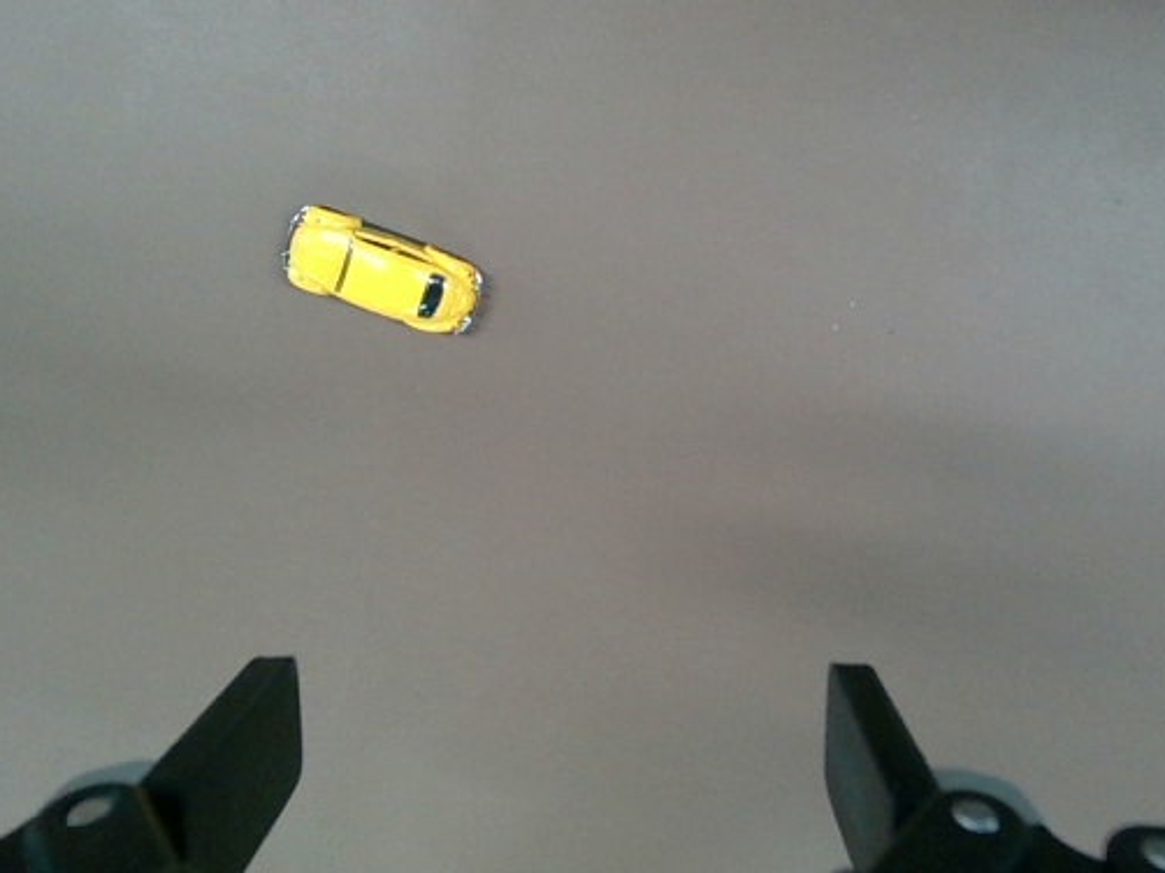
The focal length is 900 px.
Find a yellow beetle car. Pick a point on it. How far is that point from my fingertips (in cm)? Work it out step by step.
Where the fingertips would meet: pixel (571, 683), depth ≈ 16.4 cm
Yellow beetle car: pixel (349, 258), depth ≈ 49.0 cm
Ahead = object depth - fingertip depth = 49.0 - 16.4 = 32.6 cm
Right of the fingertips ≈ -14.2 cm
Down from the fingertips ≈ -11.3 cm
Straight-line distance = √(ahead² + right² + down²) = √(32.6² + (-14.2)² + (-11.3)²) = 37.3 cm
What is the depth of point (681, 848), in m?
0.59
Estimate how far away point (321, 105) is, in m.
0.51
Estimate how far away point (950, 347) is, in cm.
53.7
